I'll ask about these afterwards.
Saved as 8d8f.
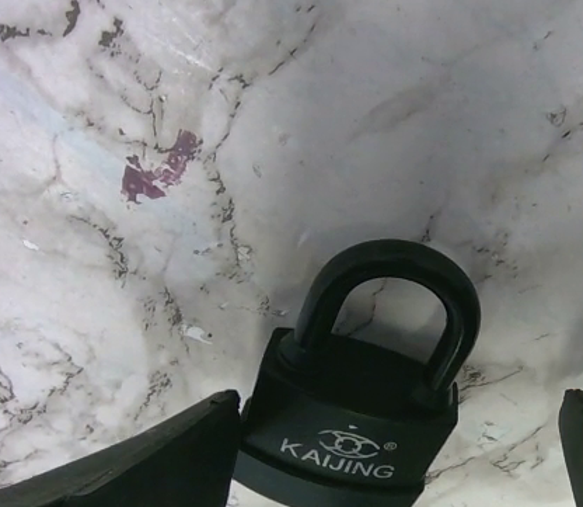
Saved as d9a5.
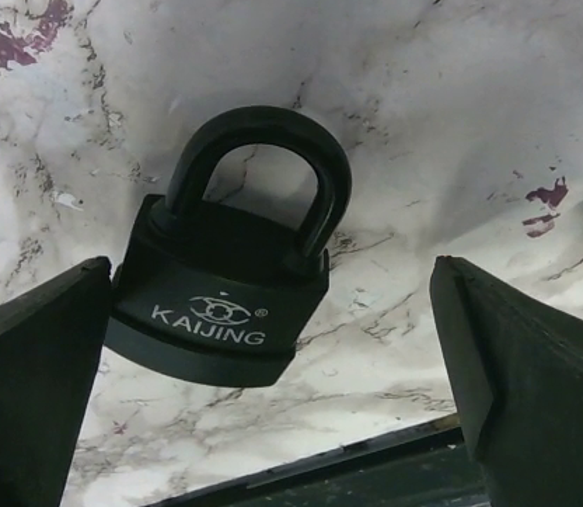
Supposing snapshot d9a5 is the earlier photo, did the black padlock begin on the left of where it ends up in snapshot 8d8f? yes
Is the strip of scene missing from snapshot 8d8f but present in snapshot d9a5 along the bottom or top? bottom
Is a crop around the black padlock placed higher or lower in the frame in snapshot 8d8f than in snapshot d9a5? lower
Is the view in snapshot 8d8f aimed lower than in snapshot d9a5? no
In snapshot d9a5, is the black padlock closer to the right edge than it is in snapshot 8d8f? no
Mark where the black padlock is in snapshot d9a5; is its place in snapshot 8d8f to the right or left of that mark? right
